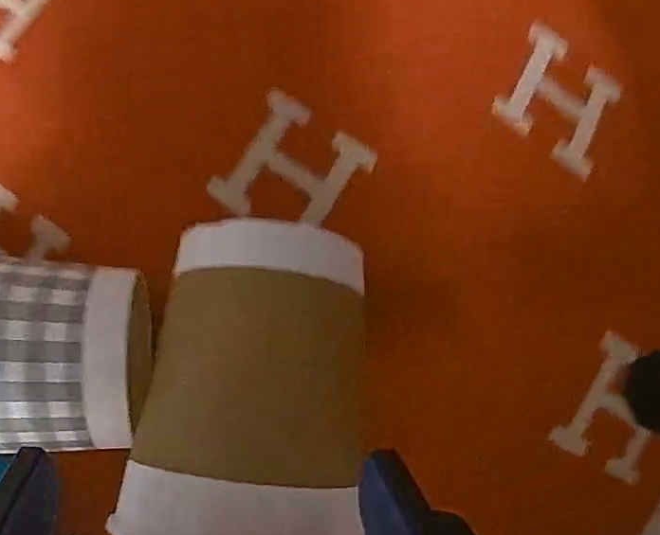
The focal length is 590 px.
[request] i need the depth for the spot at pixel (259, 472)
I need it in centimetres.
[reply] roughly 12.8 centimetres
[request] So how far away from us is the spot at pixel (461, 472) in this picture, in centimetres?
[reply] roughly 19.7 centimetres
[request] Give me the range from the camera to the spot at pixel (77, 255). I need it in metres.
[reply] roughly 0.199 metres
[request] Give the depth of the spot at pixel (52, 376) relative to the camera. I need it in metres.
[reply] roughly 0.138 metres
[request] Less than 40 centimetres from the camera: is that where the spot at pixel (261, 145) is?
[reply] yes
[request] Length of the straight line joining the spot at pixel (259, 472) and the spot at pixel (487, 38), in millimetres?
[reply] roughly 185 millimetres
